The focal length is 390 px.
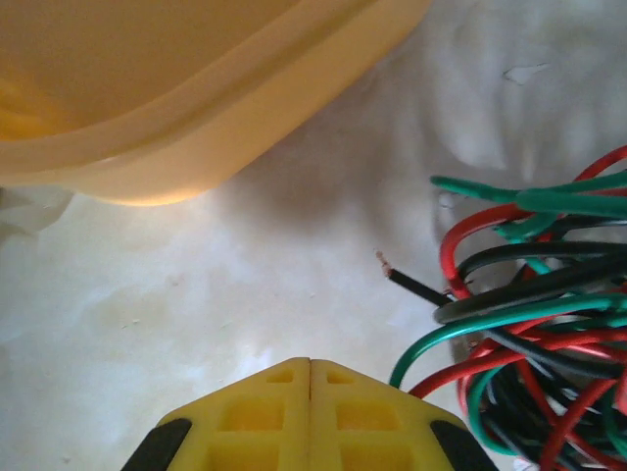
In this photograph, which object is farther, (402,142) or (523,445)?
(402,142)

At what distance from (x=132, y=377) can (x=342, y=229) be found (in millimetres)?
76

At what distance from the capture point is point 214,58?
12.6 centimetres

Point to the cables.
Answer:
(528,325)

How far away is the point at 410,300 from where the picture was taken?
0.387ft

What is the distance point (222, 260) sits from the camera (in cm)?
11.8

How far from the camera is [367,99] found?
0.128 meters

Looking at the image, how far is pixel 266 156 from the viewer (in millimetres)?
124

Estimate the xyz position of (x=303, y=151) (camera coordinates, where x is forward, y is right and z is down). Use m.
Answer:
(0.125, -0.001, -0.028)

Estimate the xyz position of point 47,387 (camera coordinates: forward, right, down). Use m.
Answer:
(0.111, -0.076, 0.043)

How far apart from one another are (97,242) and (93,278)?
1.1 cm

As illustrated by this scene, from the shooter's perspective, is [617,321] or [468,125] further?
[468,125]

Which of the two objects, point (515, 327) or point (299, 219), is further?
point (299, 219)

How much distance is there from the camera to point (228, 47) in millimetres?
126

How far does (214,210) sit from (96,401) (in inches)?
2.58

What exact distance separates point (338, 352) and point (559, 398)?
0.061 metres

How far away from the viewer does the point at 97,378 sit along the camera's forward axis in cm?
11.2

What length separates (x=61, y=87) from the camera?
12.3 centimetres
